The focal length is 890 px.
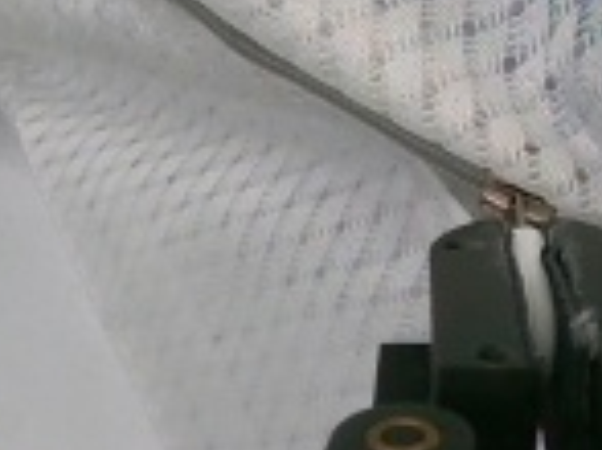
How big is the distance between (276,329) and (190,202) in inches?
1.23

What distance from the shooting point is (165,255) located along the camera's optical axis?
0.612 feet

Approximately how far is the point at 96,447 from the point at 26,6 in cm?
9.2

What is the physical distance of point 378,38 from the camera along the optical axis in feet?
0.40

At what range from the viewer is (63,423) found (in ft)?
0.66

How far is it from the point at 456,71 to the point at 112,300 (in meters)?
0.11

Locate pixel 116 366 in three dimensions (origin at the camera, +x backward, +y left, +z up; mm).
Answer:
(-200, 38, -31)

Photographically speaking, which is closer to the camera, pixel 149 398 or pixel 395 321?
pixel 395 321

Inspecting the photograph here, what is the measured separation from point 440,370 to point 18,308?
0.538ft

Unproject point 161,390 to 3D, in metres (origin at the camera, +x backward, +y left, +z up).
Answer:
(-0.188, 0.027, -0.034)

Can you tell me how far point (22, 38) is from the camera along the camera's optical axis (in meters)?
0.20

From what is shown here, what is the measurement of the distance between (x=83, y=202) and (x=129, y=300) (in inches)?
0.94

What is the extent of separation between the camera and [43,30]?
0.20 metres

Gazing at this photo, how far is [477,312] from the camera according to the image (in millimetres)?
85

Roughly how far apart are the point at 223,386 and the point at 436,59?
0.09m

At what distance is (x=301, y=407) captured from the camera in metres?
0.17

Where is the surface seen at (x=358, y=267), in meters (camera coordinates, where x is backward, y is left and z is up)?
(-0.157, -0.010, -0.008)

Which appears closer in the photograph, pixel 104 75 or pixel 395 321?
pixel 395 321

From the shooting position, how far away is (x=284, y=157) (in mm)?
168

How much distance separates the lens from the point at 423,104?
0.12m
